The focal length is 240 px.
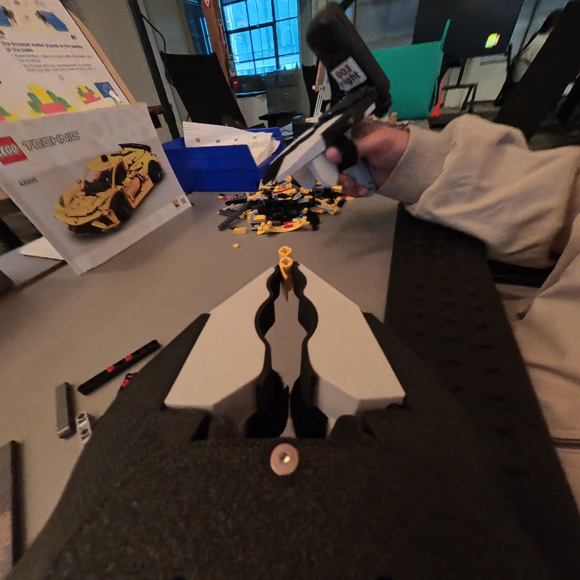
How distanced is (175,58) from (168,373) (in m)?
1.646

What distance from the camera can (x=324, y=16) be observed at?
244 mm

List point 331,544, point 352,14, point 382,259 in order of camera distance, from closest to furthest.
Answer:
1. point 331,544
2. point 382,259
3. point 352,14

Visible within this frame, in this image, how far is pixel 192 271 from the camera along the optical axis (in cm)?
35.1

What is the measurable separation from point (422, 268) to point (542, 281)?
154 mm

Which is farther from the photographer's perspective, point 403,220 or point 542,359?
point 403,220

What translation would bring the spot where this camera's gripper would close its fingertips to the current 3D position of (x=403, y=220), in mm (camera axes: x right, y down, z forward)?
(179, -95, 229)

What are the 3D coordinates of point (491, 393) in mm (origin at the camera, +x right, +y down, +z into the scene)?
(136, 70, 164)

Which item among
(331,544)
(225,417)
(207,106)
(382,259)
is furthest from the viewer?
(207,106)

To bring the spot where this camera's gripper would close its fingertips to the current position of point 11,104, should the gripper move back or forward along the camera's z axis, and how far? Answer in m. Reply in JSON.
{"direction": "forward", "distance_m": 0.181}

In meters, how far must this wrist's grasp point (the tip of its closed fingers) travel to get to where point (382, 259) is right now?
0.216

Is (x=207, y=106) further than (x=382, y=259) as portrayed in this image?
Yes

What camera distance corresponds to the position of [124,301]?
0.315 metres

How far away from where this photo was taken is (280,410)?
0.189 meters

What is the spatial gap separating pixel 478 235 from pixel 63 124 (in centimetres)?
57.1

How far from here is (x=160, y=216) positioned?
0.488 m

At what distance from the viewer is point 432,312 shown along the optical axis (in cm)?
22.3

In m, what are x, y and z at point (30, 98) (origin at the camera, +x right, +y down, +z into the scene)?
(-0.374, -0.276, 0.351)

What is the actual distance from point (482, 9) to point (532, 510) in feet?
19.950

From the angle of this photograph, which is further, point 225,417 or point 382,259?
point 382,259

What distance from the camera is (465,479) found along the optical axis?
0.050m

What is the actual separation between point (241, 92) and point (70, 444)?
6323 mm

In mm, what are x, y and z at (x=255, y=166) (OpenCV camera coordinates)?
(-78, -275, 543)

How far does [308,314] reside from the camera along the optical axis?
10.4 centimetres

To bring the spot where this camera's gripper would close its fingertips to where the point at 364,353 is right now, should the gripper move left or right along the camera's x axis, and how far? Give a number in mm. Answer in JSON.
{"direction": "right", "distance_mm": 24}

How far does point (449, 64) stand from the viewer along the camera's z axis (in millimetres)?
4104

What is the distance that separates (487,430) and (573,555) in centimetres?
5.2
